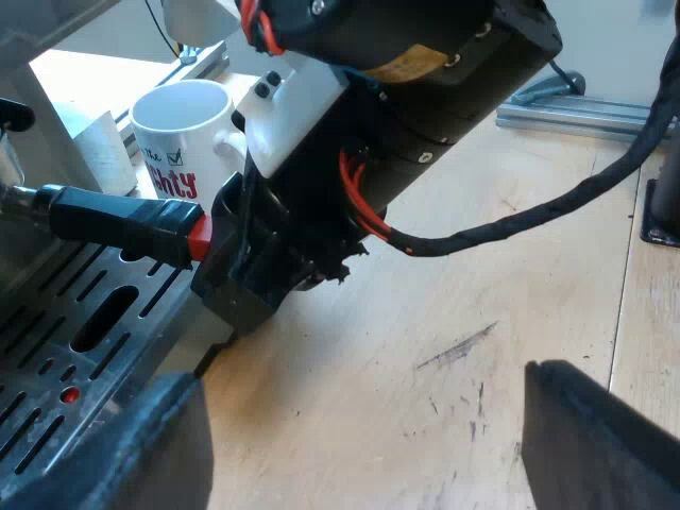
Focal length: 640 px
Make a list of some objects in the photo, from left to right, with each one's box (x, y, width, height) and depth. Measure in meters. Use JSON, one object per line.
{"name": "silver espresso machine", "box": [0, 0, 236, 502], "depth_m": 0.394}
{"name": "white mug", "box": [130, 80, 116, 132], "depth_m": 0.488}

